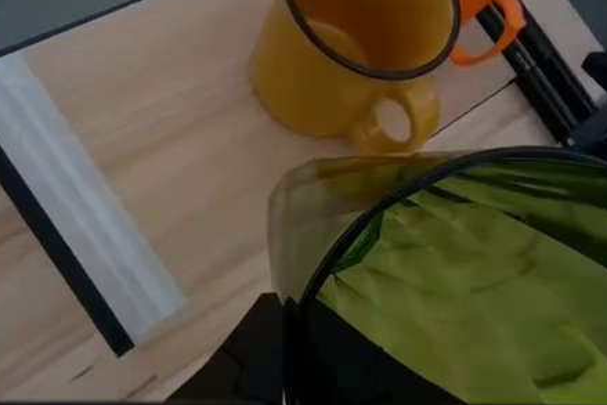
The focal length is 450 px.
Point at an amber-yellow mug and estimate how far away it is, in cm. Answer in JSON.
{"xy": [321, 79], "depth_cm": 26.6}
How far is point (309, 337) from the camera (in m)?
0.08
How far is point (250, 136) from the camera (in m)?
0.32
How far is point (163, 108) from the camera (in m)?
0.30
